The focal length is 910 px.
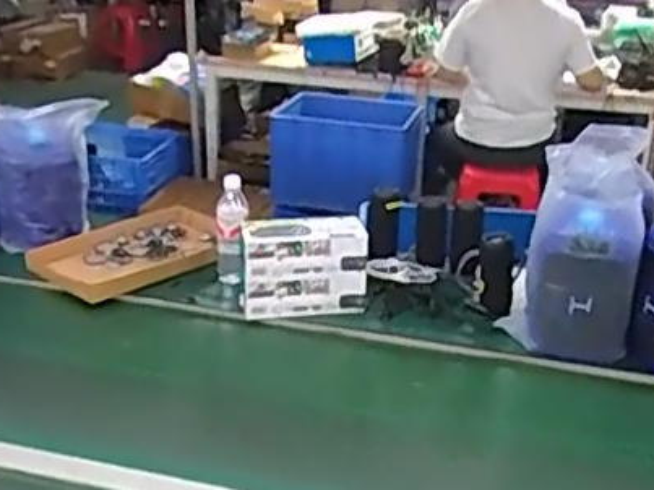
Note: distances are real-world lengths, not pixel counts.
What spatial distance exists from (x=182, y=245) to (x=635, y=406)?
3.396 ft

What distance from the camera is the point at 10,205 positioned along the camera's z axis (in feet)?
6.70

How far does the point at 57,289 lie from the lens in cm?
189.6

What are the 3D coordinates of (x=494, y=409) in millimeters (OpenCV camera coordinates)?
(301, 296, 1632)

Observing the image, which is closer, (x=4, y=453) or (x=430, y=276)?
(x=4, y=453)

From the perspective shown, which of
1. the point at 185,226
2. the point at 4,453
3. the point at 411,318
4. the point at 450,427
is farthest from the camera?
the point at 185,226

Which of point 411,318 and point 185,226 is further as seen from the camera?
point 185,226

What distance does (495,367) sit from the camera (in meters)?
1.72

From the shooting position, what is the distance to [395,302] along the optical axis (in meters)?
1.86

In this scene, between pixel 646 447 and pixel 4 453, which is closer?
pixel 4 453

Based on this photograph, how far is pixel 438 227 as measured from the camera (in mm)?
2055

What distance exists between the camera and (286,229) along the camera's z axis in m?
1.78

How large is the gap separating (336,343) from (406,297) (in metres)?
0.24

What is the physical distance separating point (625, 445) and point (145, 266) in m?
1.05

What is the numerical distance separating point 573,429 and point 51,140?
130.8cm

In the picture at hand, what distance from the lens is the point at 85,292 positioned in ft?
6.14

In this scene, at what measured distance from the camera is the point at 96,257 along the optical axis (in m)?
2.06

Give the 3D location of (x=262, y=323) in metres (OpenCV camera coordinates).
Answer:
(-0.130, 0.157, 1.819)

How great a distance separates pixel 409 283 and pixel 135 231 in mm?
654

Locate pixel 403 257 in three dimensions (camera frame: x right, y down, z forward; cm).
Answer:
(17.0, 2.7, 203.0)

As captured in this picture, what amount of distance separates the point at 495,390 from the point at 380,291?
1.161 feet

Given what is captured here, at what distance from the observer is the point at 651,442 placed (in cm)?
158.5

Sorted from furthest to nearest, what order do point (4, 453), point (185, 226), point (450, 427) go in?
point (185, 226) → point (450, 427) → point (4, 453)
